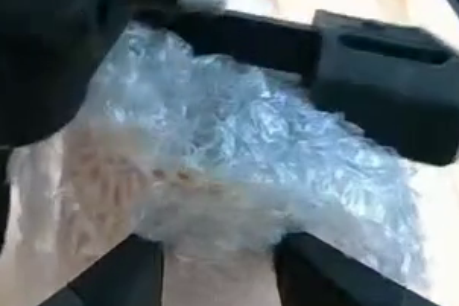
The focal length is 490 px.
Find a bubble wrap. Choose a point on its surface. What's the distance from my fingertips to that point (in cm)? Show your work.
Where the fingertips would meet: at (226, 254), depth ≈ 11.0 cm
Bubble wrap: at (212, 166), depth ≈ 9.5 cm
Forward = object depth − fingertip depth = 9.5 − 11.0 = -1.5 cm
Right of the fingertips ≈ -0.4 cm
Down from the fingertips ≈ -1.9 cm
Straight-line distance = √(forward² + right² + down²) = √((-1.5)² + (-0.4)² + (-1.9)²) = 2.5 cm
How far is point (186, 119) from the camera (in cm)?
10.0
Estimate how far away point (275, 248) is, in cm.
10.2
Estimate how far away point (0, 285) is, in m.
0.208
